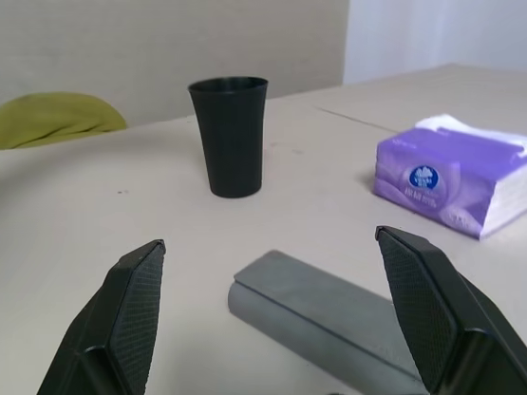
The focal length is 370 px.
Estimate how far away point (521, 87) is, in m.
0.75
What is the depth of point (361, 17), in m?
1.24
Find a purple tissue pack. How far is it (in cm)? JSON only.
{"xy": [472, 179], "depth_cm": 30.6}
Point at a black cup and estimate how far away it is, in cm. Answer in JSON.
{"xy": [230, 103], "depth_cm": 35.7}
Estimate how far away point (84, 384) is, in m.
0.08
